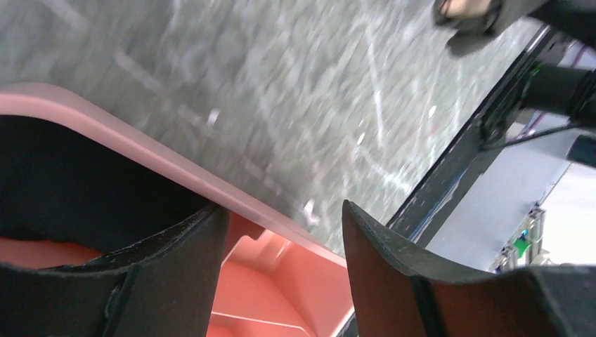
Comparing the surface at [490, 96] and the surface at [74, 269], the more distant object is the surface at [490, 96].
The z-distance from the camera to the surface at [476, 217] is 53.3 centimetres.
The surface at [214, 194] is at a depth of 11.8 centimetres.
The range from the camera to the surface at [468, 167] is 42.7 centimetres.
